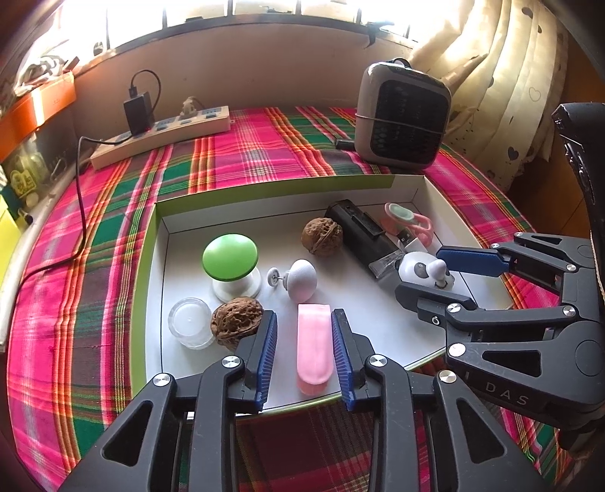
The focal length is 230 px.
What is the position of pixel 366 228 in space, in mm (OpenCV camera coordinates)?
(46, -21, 160)

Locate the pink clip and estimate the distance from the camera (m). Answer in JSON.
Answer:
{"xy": [313, 346], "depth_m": 0.107}

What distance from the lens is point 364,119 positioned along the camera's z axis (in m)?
0.225

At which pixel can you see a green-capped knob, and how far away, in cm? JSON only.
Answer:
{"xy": [230, 257], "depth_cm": 12.7}

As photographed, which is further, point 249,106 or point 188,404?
point 249,106

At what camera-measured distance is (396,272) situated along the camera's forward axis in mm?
167

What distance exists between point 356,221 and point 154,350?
0.524ft

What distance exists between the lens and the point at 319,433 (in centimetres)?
10.0

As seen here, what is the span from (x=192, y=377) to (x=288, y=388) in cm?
6.0

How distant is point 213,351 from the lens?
0.121 m

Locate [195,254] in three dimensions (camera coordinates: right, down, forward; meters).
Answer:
(-0.081, -0.002, 0.164)

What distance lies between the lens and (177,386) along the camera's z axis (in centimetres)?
6.6

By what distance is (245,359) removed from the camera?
0.081 m

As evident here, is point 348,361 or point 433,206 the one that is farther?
point 433,206

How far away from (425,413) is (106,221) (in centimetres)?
29.5

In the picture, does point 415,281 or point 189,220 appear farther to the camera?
point 189,220

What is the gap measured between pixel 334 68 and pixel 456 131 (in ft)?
1.408

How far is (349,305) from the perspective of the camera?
0.149 meters

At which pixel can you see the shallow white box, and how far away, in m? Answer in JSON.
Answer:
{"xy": [429, 189], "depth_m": 0.191}

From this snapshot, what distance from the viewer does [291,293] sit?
13.4cm
